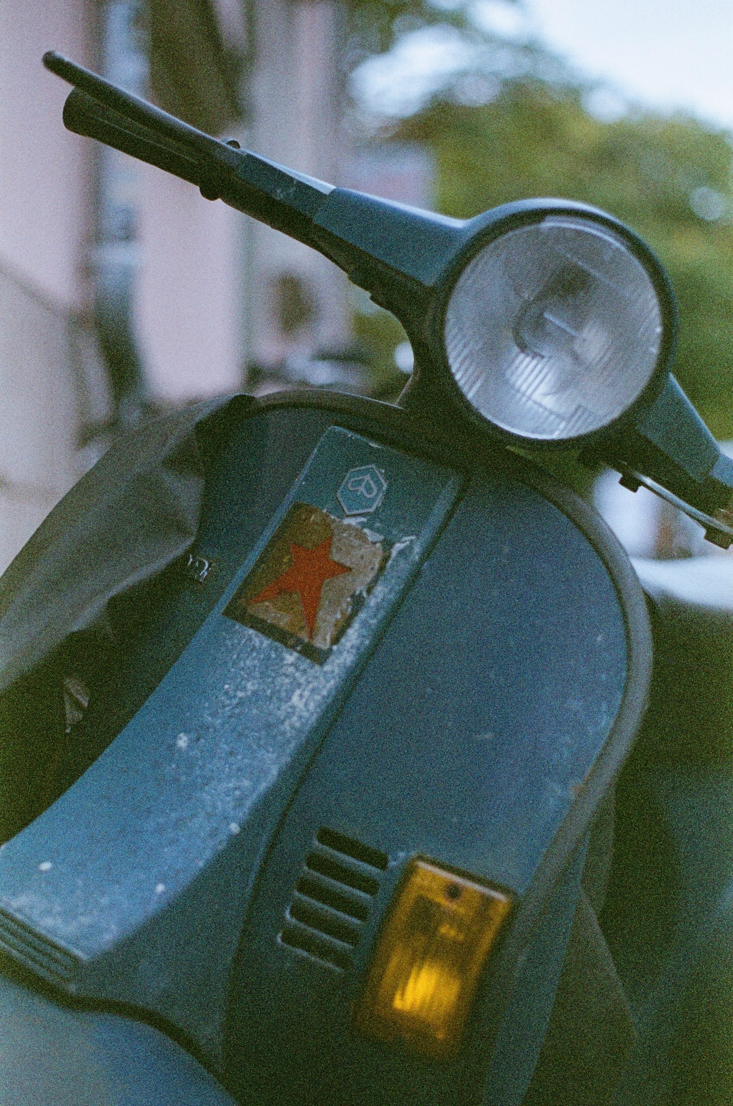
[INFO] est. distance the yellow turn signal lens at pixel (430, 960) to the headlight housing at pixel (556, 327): 0.407m
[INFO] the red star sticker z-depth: 1.086m
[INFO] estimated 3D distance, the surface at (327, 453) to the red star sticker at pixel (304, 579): 0.095m
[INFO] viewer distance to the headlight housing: 1.063m
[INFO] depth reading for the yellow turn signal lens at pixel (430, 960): 0.991m
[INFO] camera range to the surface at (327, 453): 1.126m
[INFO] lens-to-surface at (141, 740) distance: 1.070m
